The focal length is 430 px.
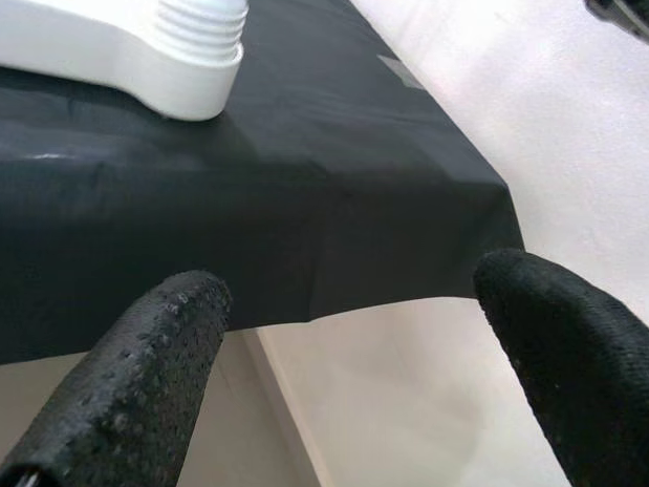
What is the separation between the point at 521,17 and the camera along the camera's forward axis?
1.370ft

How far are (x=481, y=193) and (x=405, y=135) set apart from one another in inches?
3.58

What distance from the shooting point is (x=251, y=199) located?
0.271 metres

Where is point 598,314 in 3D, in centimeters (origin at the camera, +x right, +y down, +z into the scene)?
(4.4, 1.1, 6.8)

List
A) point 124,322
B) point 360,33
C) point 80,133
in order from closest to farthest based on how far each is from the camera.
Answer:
point 124,322, point 80,133, point 360,33

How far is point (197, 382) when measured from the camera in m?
0.080

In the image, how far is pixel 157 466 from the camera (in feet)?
0.214

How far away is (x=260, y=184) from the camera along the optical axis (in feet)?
0.884

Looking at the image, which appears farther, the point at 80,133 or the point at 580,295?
the point at 80,133

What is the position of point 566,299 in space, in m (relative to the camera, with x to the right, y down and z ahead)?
(0.042, 0.010, 0.074)

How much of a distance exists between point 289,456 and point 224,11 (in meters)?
0.837

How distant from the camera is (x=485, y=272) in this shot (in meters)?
0.097

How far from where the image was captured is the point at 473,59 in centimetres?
46.3

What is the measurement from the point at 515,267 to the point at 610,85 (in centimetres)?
37.0

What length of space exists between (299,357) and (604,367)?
77.5cm

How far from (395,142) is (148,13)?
8.49 inches

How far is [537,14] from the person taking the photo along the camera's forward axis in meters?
0.405

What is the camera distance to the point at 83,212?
22.2 centimetres

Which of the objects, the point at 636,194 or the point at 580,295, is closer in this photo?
the point at 580,295

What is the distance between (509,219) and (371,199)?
183 mm

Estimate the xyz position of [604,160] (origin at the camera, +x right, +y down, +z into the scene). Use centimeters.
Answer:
(24.5, -7.3, 37.2)

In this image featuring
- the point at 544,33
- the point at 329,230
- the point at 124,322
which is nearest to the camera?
the point at 124,322

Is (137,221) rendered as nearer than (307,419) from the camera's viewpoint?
Yes
